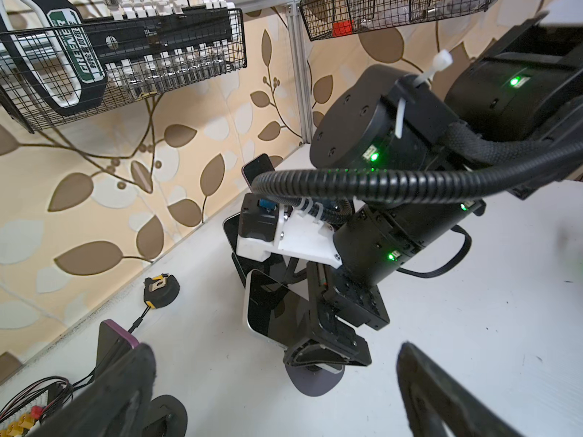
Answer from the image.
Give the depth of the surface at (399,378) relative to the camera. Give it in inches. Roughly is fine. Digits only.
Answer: 4
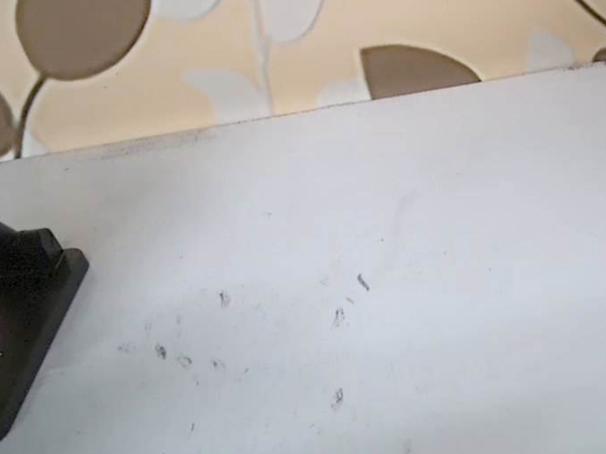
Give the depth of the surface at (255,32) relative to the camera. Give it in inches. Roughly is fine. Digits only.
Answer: 19
